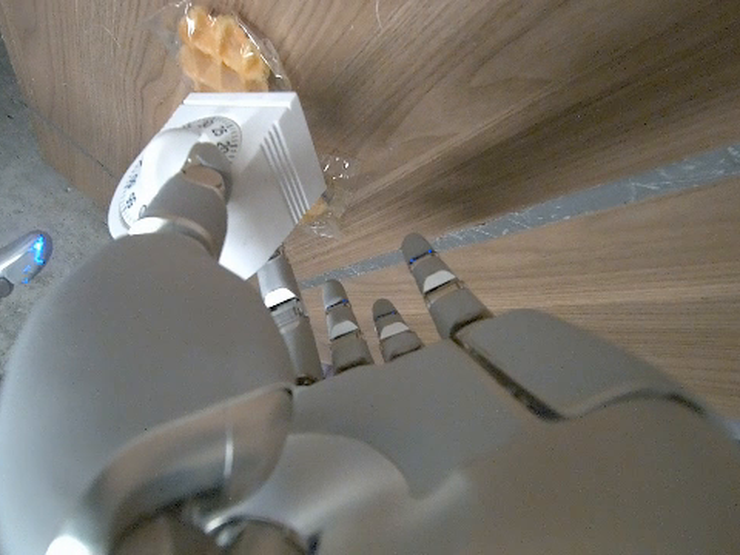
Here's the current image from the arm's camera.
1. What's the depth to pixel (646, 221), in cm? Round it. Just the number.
25
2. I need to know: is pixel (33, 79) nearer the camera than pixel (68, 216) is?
Yep
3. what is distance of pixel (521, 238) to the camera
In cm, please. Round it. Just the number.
30
